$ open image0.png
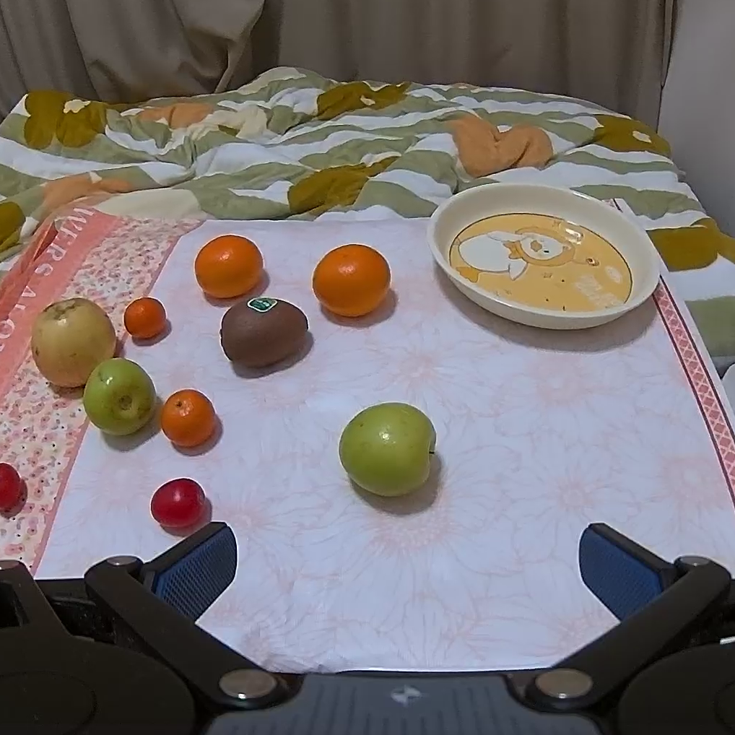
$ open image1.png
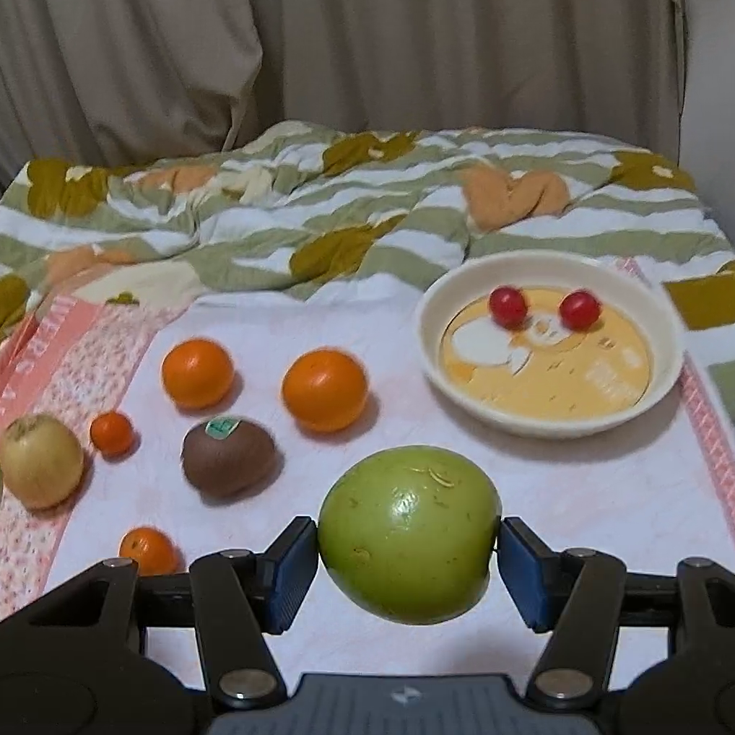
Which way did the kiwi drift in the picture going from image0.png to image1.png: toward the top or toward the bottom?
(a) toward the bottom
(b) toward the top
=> a
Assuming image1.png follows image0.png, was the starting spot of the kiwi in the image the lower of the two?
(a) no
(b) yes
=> a
